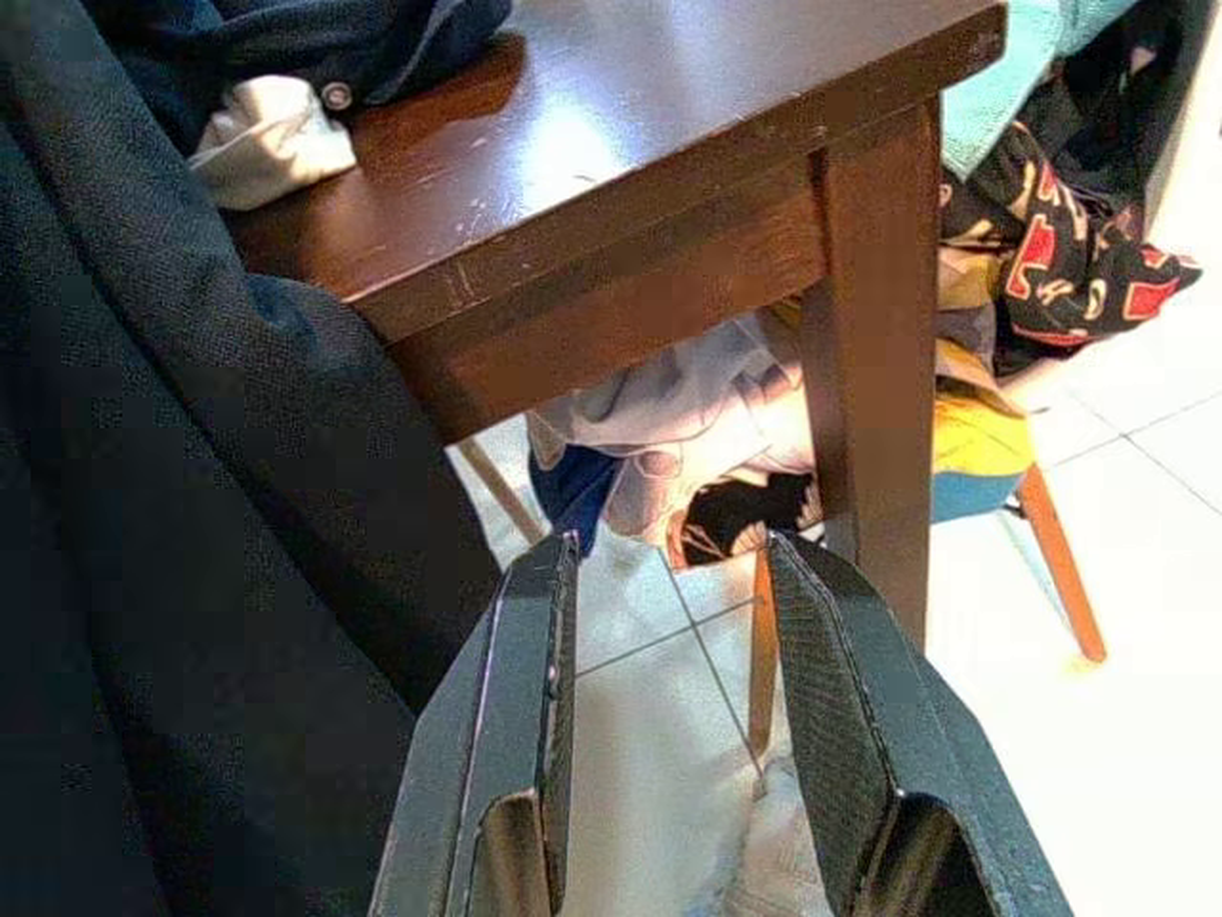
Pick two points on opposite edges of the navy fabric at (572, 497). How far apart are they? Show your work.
True span ≈ 5.2 cm
Endpoints: (532, 484), (603, 508)
Apparent span = √((603 - 532)² + (508 - 484)²) = 75 px
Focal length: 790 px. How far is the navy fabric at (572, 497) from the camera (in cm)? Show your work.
Depth = focal length × true span / apparent span = 790 × 5.2 / 75 = 54.8 cm
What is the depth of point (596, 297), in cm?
26.2
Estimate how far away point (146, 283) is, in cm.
19.6
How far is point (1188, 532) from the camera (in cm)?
85.5
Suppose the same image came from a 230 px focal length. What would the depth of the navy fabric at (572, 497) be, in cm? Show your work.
Depth = focal length × true span / apparent span = 230 × 5.2 / 75 = 15.9 cm
